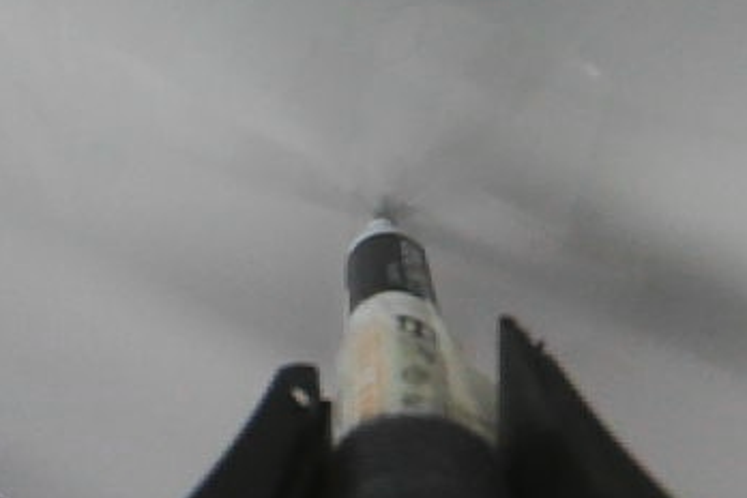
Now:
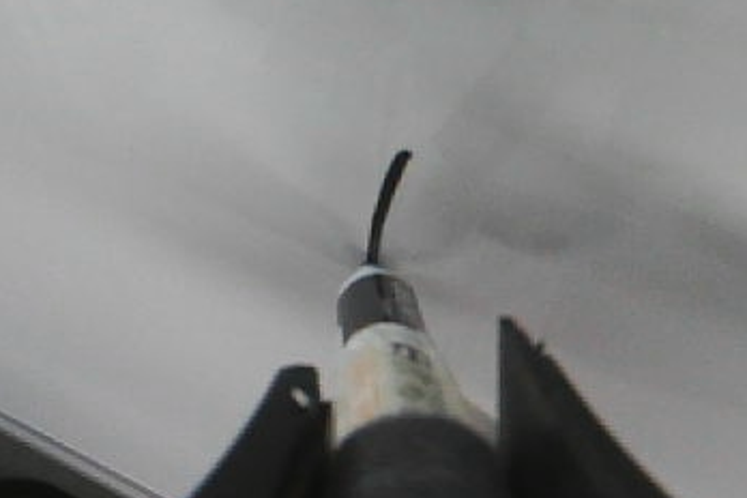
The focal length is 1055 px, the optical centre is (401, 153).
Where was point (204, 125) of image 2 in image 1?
[214, 203]
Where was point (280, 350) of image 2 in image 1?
hidden
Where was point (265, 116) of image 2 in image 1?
[269, 194]
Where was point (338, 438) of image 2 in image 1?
on the gripper
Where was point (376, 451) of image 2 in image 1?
on the gripper
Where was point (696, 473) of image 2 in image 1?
out of view
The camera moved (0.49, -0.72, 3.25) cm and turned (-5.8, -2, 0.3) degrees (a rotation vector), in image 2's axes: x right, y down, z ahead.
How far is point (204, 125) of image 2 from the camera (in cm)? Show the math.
In image 1: (214, 203)
Lens distortion: small
Corrected for the turn = (214, 203) rotated by (5.8, 2, -0.3) degrees = (252, 97)
Disparity in x = 252 − 204 = 48 px
Pixels from centre = 252 − 401 = -149 px
Depth = (focal length × move right − pixels from centre × move ahead) / disparity = (1055 × 0.49 − (-149) × 3.25) / 48 = (516.95 − (-484.25)) / 48 = 1001.2 / 48 = 20.9 cm
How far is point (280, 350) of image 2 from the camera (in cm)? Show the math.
In image 1: hidden, so can't triangulate
Depth by eye ≈ 26.6 cm
